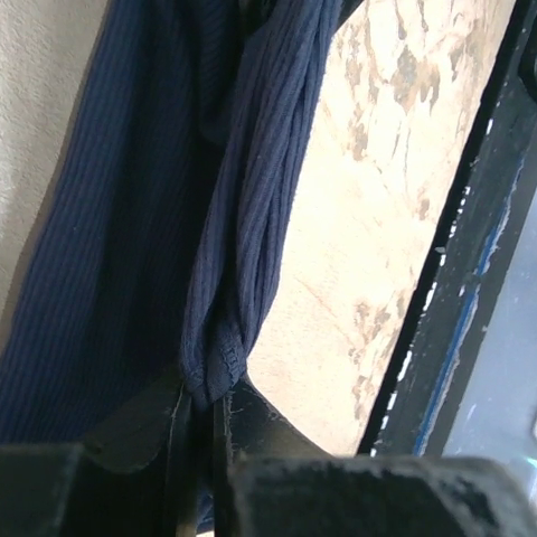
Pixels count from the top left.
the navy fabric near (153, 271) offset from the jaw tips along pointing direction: 0.014 m
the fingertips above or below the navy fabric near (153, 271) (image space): Below
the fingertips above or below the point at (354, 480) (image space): Above
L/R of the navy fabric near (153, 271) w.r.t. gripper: Left
